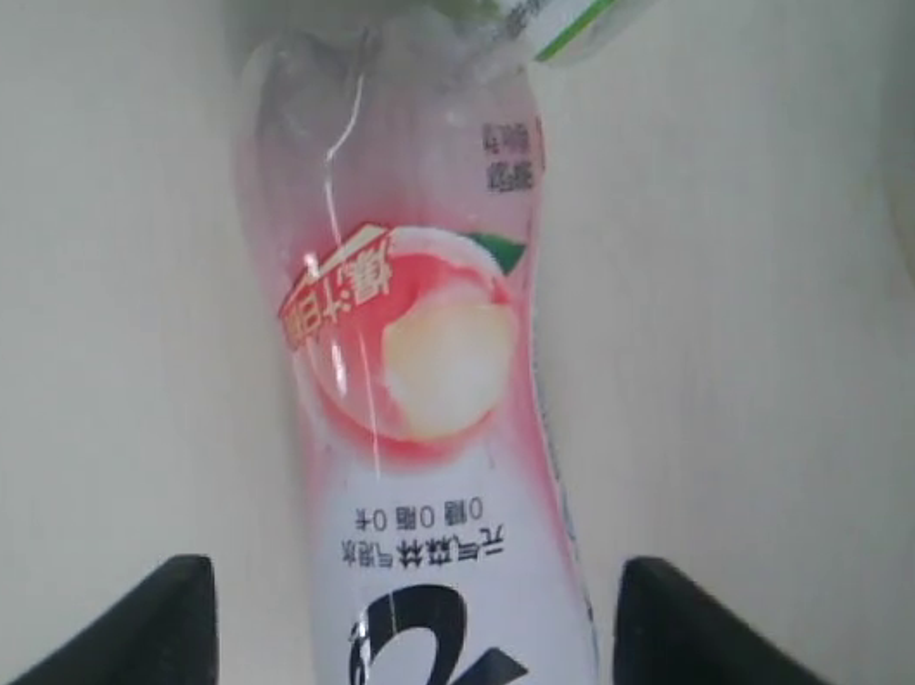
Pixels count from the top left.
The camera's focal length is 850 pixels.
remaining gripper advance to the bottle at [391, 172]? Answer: 6.4cm
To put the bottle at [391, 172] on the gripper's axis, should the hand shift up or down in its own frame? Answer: up
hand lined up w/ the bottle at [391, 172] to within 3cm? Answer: nope
